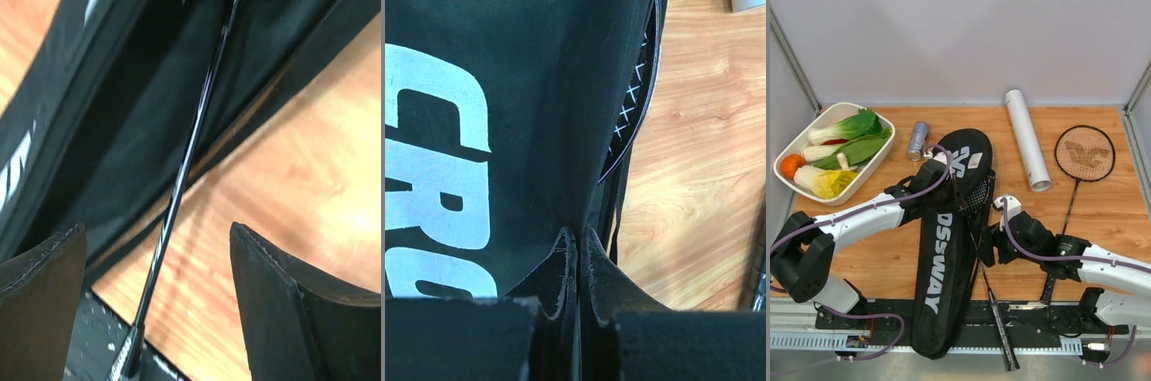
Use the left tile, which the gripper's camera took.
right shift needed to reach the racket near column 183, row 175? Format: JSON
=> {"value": true}
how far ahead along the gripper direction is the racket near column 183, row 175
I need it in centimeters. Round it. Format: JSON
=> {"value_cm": 6}
